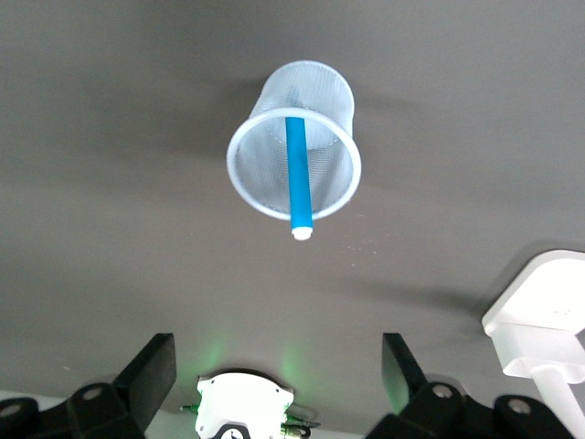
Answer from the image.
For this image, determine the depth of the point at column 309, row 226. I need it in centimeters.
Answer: 24.9cm
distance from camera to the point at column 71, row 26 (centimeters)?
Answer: 28.3cm
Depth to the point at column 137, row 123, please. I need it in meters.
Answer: 0.336m
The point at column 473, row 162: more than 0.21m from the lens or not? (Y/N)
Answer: Y
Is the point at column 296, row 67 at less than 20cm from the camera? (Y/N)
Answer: N
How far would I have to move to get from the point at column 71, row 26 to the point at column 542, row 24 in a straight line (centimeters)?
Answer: 36.1cm
